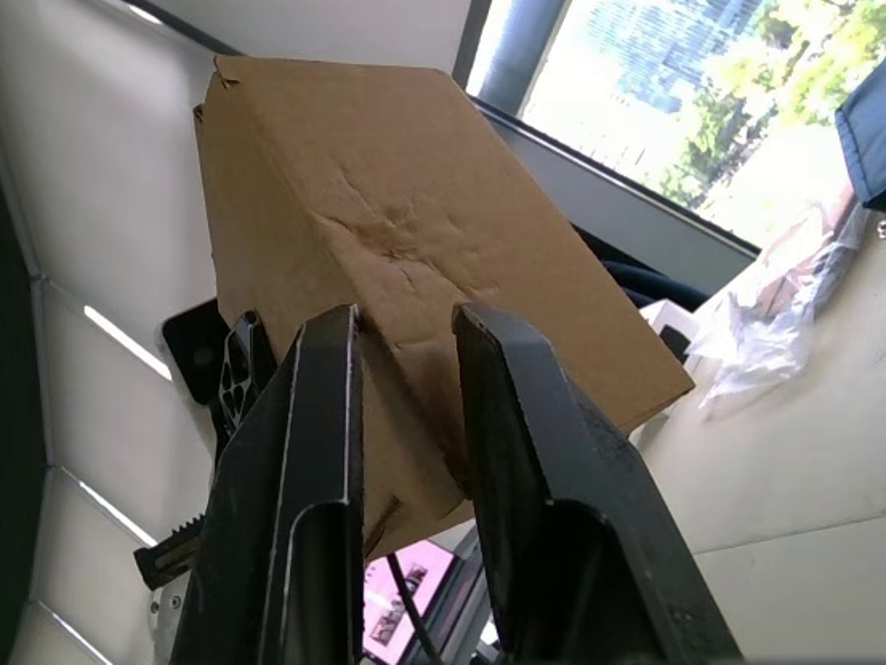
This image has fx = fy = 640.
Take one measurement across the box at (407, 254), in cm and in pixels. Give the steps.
Actual span ≈ 7.4 cm
Endpoints: (269, 338), (532, 179)
Span in the image = √((532 - 269)² + (338 - 179)²) = 307 px
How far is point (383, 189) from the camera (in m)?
0.13
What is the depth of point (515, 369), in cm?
7.5
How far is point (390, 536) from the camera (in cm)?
11.1
